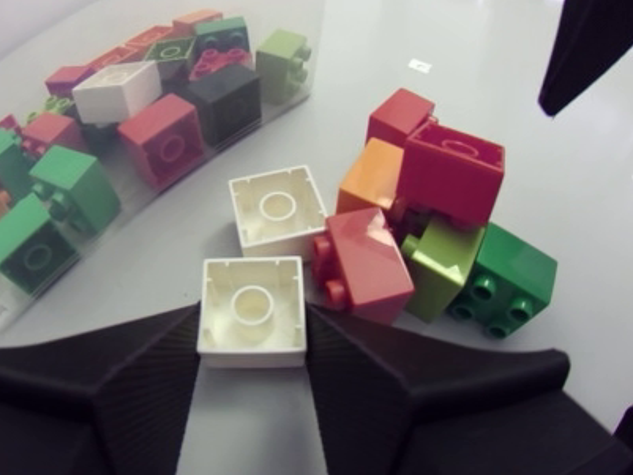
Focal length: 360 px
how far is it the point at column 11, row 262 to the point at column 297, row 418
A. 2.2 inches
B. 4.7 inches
B
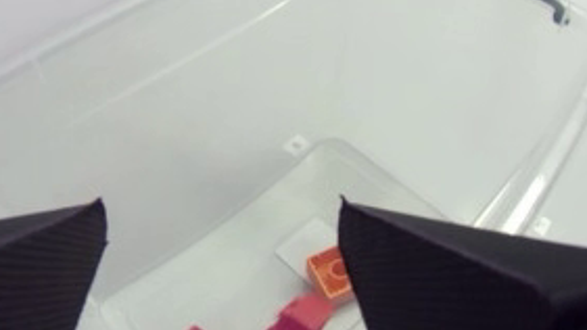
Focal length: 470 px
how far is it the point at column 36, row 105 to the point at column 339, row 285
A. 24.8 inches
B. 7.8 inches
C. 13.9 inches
B
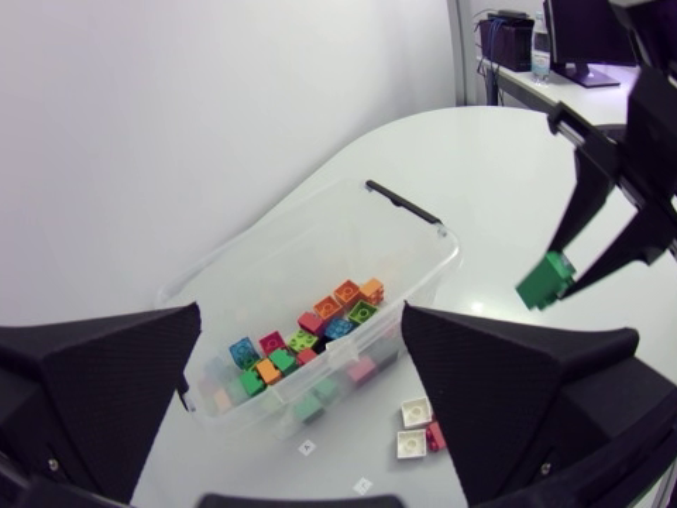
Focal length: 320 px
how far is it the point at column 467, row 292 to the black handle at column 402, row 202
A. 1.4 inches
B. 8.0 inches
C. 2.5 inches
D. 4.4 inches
B
